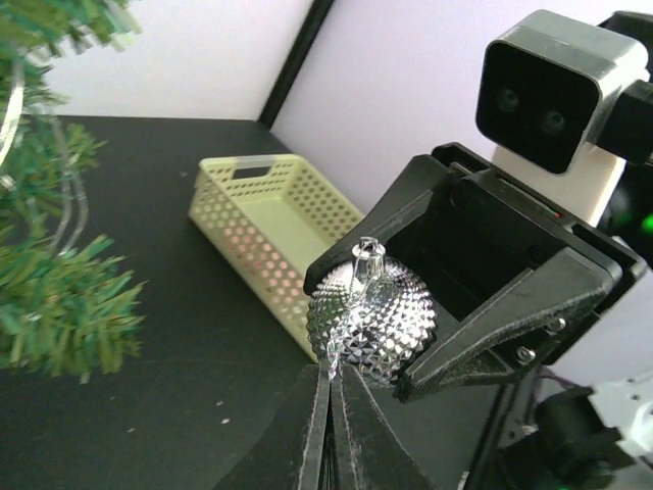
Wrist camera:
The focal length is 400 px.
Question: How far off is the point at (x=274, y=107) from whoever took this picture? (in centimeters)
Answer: 91.7 cm

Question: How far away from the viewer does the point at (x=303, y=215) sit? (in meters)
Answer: 0.676 m

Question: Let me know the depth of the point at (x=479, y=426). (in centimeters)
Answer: 53.2 cm

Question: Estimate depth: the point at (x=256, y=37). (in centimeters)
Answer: 76.3 cm

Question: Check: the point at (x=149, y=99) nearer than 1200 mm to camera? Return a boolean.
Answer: True

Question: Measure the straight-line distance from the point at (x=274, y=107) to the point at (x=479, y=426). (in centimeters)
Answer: 75.3 cm

